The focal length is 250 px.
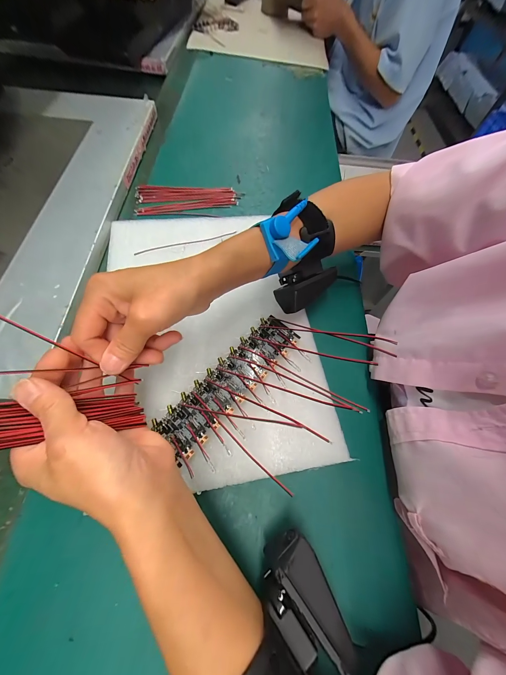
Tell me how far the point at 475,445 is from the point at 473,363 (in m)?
0.056

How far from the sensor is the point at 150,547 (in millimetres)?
124

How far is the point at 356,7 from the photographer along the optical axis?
2.486ft

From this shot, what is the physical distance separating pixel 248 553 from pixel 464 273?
0.878 ft

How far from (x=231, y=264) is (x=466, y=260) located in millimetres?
179

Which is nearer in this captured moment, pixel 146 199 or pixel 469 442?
pixel 469 442

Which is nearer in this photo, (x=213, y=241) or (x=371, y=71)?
(x=213, y=241)

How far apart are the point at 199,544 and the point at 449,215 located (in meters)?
0.286

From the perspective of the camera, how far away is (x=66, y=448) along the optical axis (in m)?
0.124

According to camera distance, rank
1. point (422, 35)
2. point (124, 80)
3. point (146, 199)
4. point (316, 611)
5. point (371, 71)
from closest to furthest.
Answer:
point (316, 611)
point (146, 199)
point (124, 80)
point (422, 35)
point (371, 71)

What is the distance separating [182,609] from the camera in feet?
0.391

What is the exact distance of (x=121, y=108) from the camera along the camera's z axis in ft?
1.358

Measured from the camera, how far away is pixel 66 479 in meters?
0.121

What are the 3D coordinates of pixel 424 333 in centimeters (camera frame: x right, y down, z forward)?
(14.2, -0.3, 20.5)

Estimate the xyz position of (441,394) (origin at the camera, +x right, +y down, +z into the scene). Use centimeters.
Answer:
(15.1, 4.6, 19.7)

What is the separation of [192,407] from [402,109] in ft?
3.660

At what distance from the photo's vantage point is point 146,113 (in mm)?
416

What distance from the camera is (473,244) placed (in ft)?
0.638

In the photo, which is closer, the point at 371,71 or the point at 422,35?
the point at 422,35

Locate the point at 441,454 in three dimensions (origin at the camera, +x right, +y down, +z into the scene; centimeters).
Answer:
(13.1, 8.1, 17.2)

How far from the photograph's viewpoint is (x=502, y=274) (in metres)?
0.167

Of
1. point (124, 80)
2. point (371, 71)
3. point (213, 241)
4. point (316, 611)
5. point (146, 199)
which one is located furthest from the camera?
point (371, 71)

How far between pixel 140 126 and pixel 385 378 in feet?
1.689
